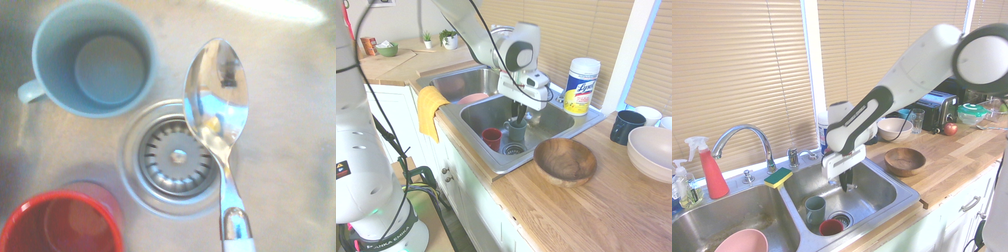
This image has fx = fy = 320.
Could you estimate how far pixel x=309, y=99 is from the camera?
Estimated at 12.4 in.
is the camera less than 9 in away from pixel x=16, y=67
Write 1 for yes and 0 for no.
0
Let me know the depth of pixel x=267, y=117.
Roughly 12.5 in.
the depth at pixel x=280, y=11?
Around 12.4 in.
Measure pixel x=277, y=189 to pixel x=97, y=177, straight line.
Around 7.0 in, point to point.
